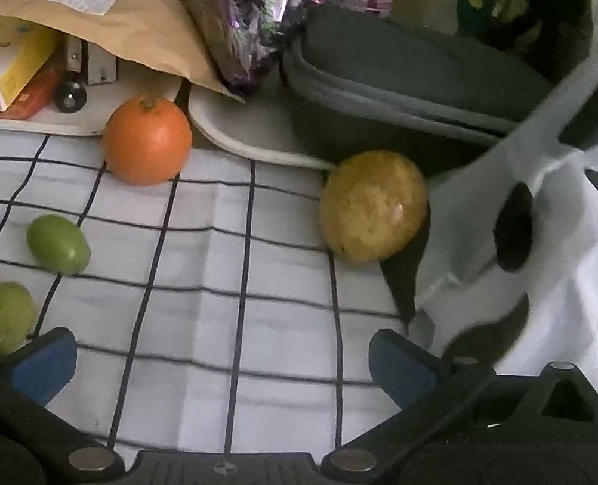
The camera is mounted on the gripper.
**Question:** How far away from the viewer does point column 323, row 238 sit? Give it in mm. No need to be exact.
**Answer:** 241

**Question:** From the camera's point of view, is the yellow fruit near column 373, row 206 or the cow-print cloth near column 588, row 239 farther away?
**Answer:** yellow fruit

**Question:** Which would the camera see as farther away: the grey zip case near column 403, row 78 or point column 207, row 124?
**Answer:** point column 207, row 124

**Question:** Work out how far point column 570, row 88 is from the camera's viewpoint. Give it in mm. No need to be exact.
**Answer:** 198

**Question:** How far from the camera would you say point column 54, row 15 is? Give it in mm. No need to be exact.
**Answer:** 219

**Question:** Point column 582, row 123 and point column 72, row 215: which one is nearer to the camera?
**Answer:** point column 582, row 123

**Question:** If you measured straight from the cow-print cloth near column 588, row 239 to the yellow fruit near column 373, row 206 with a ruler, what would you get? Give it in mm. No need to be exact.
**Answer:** 106

